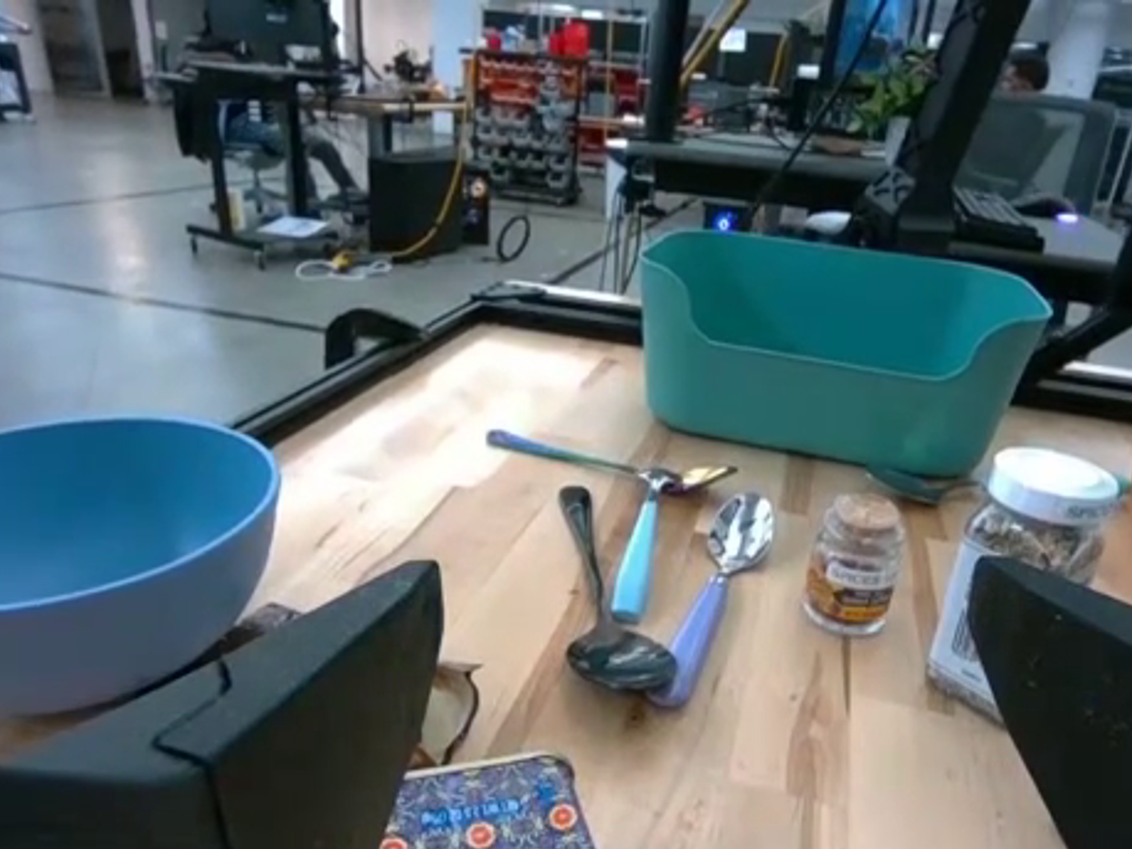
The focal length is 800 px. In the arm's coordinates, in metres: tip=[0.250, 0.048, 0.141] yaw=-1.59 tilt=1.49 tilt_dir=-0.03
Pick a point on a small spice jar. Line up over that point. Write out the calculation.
Small spice jar: pixel (857, 559)
Where the gripper would land: below the picture
Offset right in the picture ≈ 0.098 m
Offset up in the picture ≈ 0.214 m
Picture right, in the arm's axes = (cos(yaw), sin(yaw)) = (cos(-1.59), sin(-1.59)) = (-0.019, -1.000)
Picture up, in the arm's axes = (-sin(yaw), cos(yaw)) = (1.000, -0.019)
Move = offset right · picture right + offset up · picture up = 0.098 · (-0.019, -1.000) + 0.214 · (1.000, -0.019) = (0.212, -0.102) m
Goal = tip + move = (0.250, 0.048) + (0.212, -0.102) = (0.462, -0.054) m
Distance to move = √(0.212² + (-0.102)²) = 0.235 m
Lined up before moving (within 0.02 m)? 0.235 ≥ 0.02, so no
